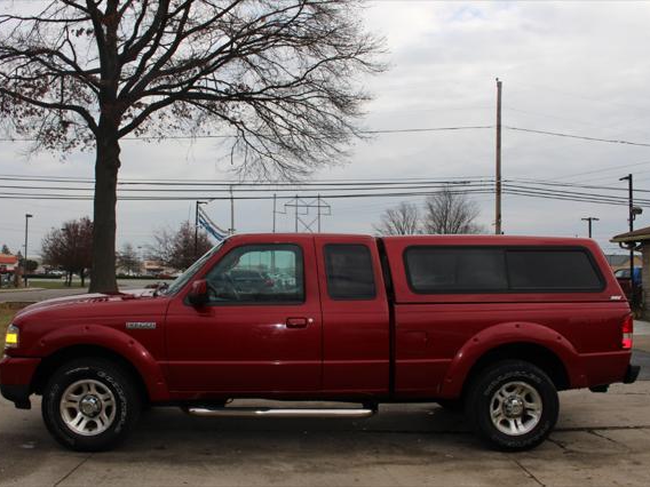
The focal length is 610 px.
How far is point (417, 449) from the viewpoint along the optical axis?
533cm

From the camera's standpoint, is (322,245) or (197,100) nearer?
(322,245)

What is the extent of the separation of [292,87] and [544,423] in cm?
1331

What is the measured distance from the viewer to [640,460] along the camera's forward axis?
5158mm

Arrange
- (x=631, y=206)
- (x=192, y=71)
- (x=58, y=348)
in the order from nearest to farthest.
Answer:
(x=58, y=348), (x=192, y=71), (x=631, y=206)

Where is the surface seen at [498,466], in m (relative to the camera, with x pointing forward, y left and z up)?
(4.89, -1.39, -1.80)

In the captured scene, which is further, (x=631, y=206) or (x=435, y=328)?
(x=631, y=206)

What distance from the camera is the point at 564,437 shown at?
5828 mm

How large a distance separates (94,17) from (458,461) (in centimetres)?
1521

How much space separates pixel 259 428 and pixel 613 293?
11.6ft

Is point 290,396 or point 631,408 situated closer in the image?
point 290,396

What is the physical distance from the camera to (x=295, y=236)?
537 centimetres

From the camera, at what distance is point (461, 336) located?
16.8 ft

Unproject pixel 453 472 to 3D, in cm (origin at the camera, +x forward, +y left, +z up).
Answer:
(474, -100, -179)

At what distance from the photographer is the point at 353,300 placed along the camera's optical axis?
202 inches

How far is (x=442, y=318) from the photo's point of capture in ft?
16.8

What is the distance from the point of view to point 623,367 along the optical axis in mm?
5365

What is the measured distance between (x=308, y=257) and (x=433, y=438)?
211cm

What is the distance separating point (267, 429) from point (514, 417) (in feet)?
7.57

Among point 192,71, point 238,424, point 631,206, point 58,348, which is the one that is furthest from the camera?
point 631,206

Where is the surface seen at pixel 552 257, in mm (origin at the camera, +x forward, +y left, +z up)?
(5508, -2051, -129)

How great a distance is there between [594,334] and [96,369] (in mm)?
4236

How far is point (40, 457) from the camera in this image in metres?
4.90
